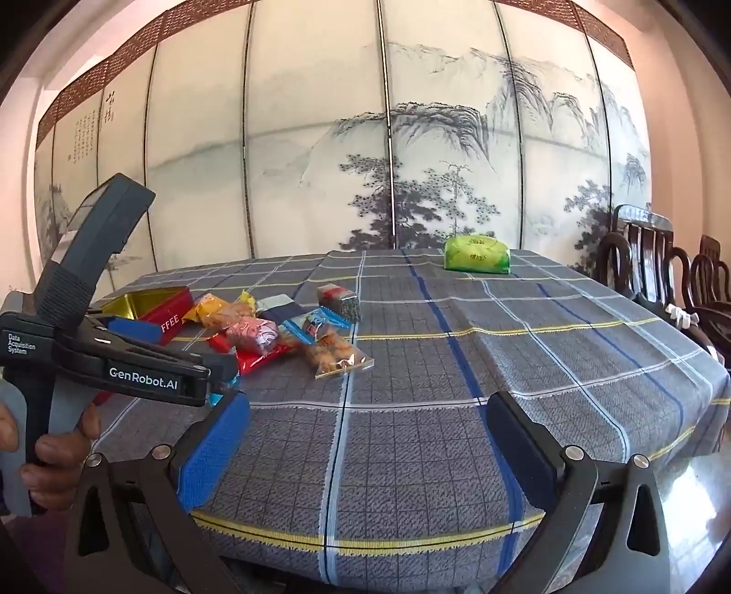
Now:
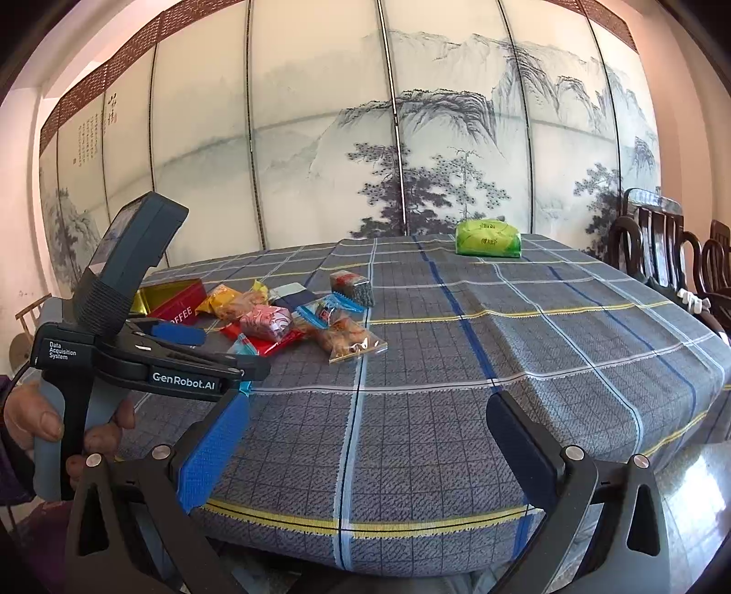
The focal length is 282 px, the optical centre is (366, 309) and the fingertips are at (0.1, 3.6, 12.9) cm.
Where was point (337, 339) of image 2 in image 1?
[324, 354]
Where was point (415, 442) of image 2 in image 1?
[400, 460]
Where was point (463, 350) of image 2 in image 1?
[450, 368]
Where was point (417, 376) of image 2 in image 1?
[404, 394]
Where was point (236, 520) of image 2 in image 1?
[221, 534]
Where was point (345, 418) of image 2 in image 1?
[331, 435]
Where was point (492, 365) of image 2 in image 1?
[478, 384]
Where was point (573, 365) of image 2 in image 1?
[560, 384]
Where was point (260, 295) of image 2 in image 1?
[247, 307]
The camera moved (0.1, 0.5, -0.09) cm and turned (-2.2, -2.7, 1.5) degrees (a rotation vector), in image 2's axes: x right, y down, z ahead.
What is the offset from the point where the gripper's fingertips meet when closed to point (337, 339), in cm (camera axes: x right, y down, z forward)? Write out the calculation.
Match in image 1: (324, 354)
Lens distortion: small
Without the rotation = (324, 354) rotated by (2.2, 2.7, -1.5) degrees = (339, 344)
Shift in y = 344 − 339 = 5 px, too small to triangulate
Depth by eye ≈ 25.2 cm
Right of the camera = (x − centre x) × depth / focal length = (337 − 366) × 25.2 / 282 = -2.6 cm
Down from the camera = (y − centre y) × depth / focal length = (339 − 309) × 25.2 / 282 = 2.7 cm
From the fingertips = (right, down, depth) − fingertips = (-2.6, 2.7, 25.2) − (0.1, 3.6, 12.9) = (-2.7, -0.9, 12.3) cm
Between the fingers? no
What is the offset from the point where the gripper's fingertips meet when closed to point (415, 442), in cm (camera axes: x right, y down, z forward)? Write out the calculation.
Match in image 1: (400, 460)
Lens distortion: too large to triangulate
Depth by eye ≈ 16.0 cm
Right of the camera ≈ 3.1 cm
Down from the camera ≈ 8.2 cm
From the fingertips = (right, down, depth) − fingertips = (3.1, 8.2, 16.0) − (0.1, 3.6, 12.9) = (3.0, 4.6, 3.1) cm
Between the fingers? no
